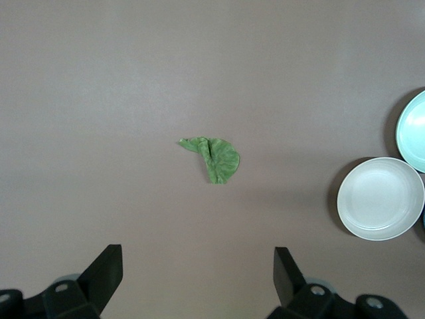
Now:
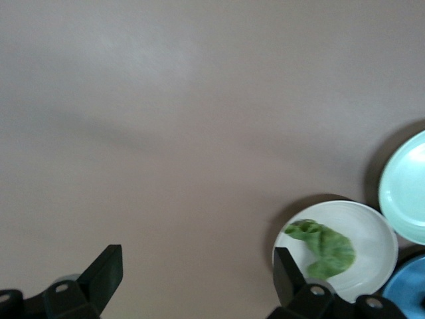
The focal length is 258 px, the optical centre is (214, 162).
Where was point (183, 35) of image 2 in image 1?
[240, 77]
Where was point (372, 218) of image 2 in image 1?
[398, 166]
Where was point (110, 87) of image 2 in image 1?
[196, 122]
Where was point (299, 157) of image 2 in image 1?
[335, 137]
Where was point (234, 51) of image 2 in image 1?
[275, 79]
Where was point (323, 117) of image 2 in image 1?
[344, 107]
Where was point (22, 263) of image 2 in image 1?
[150, 269]
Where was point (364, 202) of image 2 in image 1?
[389, 155]
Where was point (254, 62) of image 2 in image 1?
[290, 82]
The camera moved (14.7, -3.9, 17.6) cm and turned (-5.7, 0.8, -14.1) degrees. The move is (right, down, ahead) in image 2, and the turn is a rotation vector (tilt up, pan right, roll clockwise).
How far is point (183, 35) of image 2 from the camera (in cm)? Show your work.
In image 1: (240, 77)
Lens distortion: small
Without the rotation = (240, 77) rotated by (5.7, -0.8, 14.1) degrees = (261, 57)
Parallax in x = 261 - 183 = 78 px
Pixels from centre = 261 - 214 = 47 px
Depth = (focal length * move right - pixels from centre * move ahead) / parallax = (258 * 14.7 - 47 * 17.6) / 78 = (3792.6 - 827.2) / 78 = 2965.4 / 78 = 38.0 cm
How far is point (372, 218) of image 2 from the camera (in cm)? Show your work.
In image 1: (398, 166)
Lens distortion: small
Without the rotation = (398, 166) rotated by (5.7, -0.8, 14.1) degrees = (388, 184)
Parallax in y = 184 - 218 = -34 px
Pixels from centre = 184 - 162 = 22 px
Depth = (focal length * move down - pixels from centre * move ahead) / parallax = (258 * (-3.9) - 22 * 17.6) / (-34) = (-1006.2 - 387.2) / (-34) = -1393.4 / (-34) = 41.0 cm
